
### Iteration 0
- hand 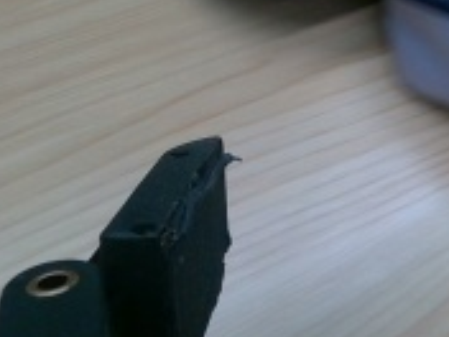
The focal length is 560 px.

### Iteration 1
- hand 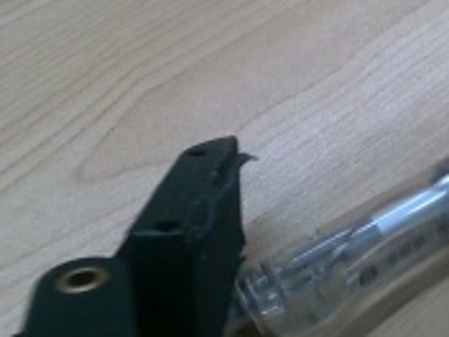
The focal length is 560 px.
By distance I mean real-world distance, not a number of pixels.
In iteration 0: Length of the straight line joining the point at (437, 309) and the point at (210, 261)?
9.2 centimetres
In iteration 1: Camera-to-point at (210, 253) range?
7.7 centimetres
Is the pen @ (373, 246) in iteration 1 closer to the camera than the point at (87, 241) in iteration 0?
Yes
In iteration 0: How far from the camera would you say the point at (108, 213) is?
18.3 centimetres
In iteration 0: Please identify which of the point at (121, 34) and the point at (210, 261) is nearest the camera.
The point at (210, 261)
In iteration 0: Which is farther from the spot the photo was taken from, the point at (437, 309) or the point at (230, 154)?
The point at (230, 154)
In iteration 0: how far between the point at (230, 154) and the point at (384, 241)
5.9 centimetres
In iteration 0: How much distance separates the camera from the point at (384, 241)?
16.9 centimetres
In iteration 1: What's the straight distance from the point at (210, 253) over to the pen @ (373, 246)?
2.9 centimetres
